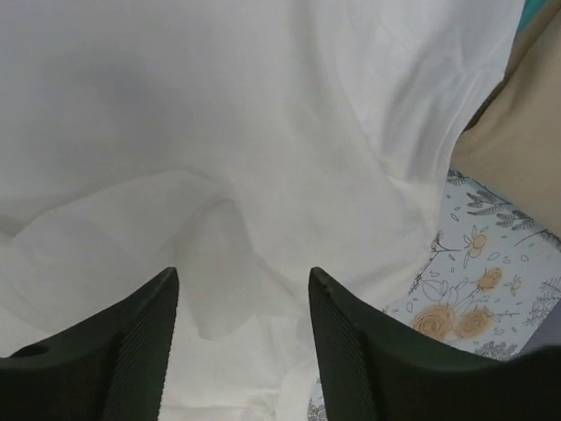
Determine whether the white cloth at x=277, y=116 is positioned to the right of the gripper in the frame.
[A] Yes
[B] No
[A]
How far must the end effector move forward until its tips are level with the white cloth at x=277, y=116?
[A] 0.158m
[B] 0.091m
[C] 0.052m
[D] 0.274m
[B]
